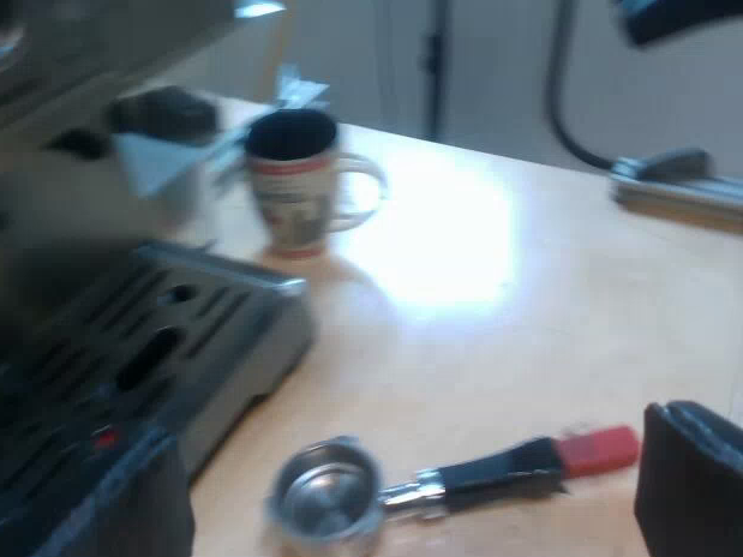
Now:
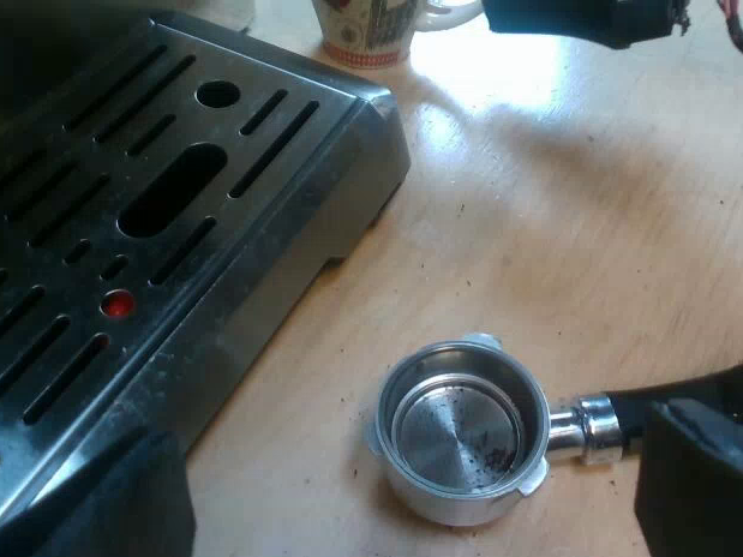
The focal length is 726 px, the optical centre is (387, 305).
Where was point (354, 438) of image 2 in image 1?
[272, 515]
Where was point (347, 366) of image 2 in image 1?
[270, 467]
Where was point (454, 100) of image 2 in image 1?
[364, 273]
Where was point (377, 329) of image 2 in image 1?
[293, 440]
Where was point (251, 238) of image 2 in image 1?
[196, 384]
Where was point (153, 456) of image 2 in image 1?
on the gripper
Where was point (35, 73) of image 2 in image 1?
[63, 292]
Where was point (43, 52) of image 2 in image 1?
[68, 278]
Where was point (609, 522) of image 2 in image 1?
out of view
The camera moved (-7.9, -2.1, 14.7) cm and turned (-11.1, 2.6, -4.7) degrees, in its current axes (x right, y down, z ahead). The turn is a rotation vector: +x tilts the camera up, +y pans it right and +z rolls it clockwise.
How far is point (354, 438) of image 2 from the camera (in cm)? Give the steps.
In image 1: (272, 515)
Lens distortion: small
With the camera's turn undone = (272, 515) rotated by (11.1, -2.6, 4.7) degrees = (232, 359)
Parallax in x = 232 - 354 = -122 px
Pixels from centre = 232 - 387 = -155 px
Depth = (focal length * move right - pixels from centre * move ahead) / parallax = (726 * (-7.9) - (-155) * 14.7) / (-122) = (-5735.4 - (-2278.5)) / (-122) = -3456.9 / (-122) = 28.3 cm
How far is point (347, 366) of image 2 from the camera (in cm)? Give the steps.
In image 1: (270, 467)
Lens distortion: small
With the camera's turn undone = (270, 467) rotated by (11.1, -2.6, 4.7) degrees = (232, 313)
Parallax in x = 232 - 347 = -115 px
Pixels from centre = 232 - 387 = -155 px
Depth = (focal length * move right - pixels from centre * move ahead) / parallax = (726 * (-7.9) - (-155) * 14.7) / (-115) = (-5735.4 - (-2278.5)) / (-115) = -3456.9 / (-115) = 30.1 cm
